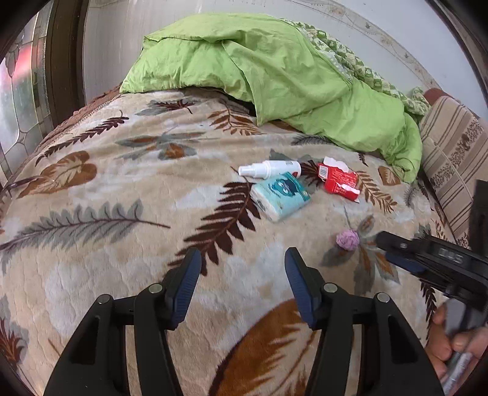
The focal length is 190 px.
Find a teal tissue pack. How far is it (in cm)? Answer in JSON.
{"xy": [280, 196], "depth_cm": 23.0}
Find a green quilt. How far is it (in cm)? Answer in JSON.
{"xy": [283, 66], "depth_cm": 35.4}
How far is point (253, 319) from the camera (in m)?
0.141
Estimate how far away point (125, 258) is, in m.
0.147
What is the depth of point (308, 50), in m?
0.380
